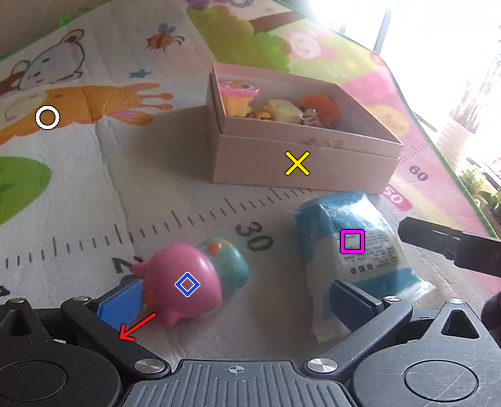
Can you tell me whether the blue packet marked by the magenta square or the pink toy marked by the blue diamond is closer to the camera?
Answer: The pink toy.
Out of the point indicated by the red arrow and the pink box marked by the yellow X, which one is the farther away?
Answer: The pink box marked by the yellow X.
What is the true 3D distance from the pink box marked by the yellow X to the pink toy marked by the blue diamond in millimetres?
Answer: ~168 millimeters.
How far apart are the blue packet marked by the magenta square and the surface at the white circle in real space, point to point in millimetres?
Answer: ~388 millimeters.
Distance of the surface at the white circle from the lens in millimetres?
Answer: ~311 millimeters.
